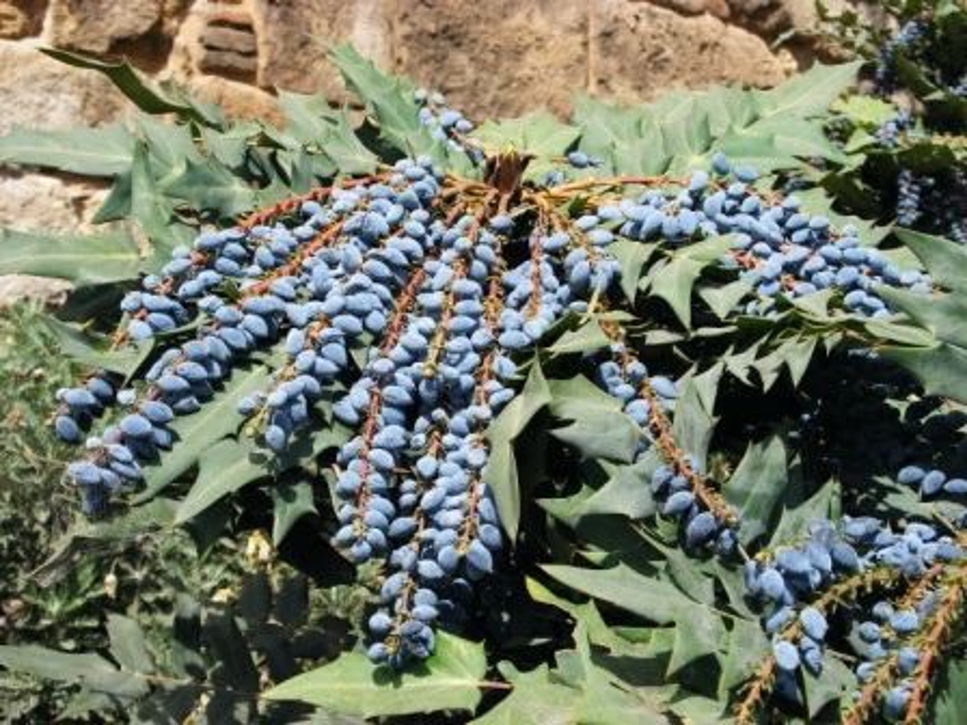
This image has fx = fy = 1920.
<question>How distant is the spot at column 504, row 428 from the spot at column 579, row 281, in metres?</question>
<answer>0.097 m</answer>
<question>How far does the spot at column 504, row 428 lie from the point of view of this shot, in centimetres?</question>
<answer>83.9 cm</answer>
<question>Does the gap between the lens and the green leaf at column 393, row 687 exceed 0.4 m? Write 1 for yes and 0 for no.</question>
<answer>1</answer>
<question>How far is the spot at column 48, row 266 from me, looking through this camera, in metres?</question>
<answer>0.949 m</answer>
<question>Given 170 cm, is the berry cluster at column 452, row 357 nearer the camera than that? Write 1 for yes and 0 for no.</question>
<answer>1</answer>
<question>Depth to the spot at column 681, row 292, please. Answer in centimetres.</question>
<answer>88.2 cm</answer>
